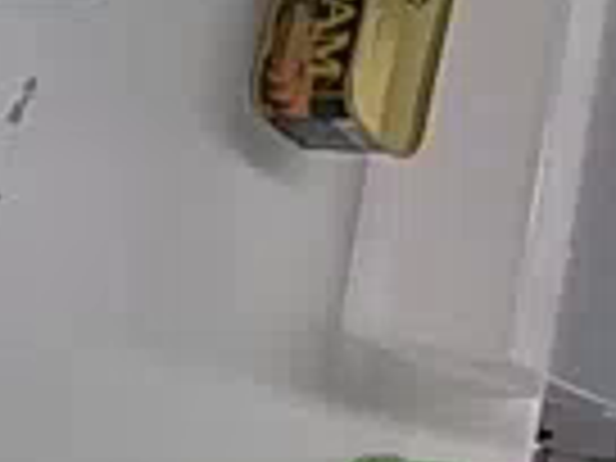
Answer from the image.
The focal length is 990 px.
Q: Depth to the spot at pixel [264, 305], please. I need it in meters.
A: 0.422
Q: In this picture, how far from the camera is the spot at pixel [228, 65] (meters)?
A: 0.401
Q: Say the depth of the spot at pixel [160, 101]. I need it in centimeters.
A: 37.3
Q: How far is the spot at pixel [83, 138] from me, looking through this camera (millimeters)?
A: 346
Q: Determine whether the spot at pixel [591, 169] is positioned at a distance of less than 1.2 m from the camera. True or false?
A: True
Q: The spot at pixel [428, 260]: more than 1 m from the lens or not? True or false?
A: False
